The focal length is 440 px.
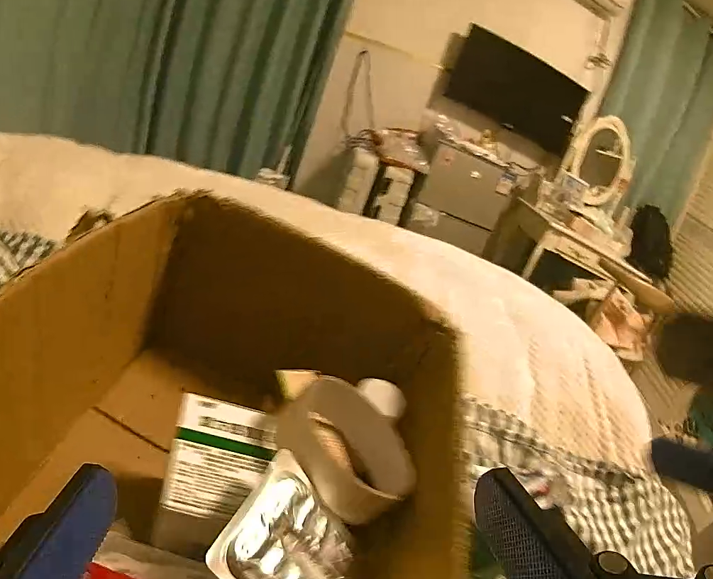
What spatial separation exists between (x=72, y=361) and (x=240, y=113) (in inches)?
83.49

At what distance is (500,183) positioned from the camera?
6.140 ft

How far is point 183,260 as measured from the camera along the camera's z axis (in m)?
0.313

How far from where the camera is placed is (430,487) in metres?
0.201

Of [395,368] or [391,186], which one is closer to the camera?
[395,368]

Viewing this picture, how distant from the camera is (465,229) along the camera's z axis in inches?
77.22

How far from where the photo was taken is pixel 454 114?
203.3cm

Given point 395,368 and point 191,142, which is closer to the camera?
point 395,368

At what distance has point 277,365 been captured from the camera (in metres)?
0.336

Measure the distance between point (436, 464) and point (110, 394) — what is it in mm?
238

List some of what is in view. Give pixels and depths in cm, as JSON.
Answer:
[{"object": "foil blister pack", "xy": [284, 544], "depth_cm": 16.7}, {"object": "cardboard box", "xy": [42, 342], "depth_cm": 18.2}]

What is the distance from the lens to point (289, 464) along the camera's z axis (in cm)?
19.8

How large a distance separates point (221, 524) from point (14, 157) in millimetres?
617

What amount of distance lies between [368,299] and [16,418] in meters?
0.238

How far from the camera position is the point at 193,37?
183.4 cm

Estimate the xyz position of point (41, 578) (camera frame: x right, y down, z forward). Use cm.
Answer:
(-5.7, 5.2, 5.1)

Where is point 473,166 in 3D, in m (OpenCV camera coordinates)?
(0.521, -0.545, 1.828)

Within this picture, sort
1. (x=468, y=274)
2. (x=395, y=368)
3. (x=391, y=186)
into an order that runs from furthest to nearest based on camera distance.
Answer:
(x=391, y=186)
(x=468, y=274)
(x=395, y=368)
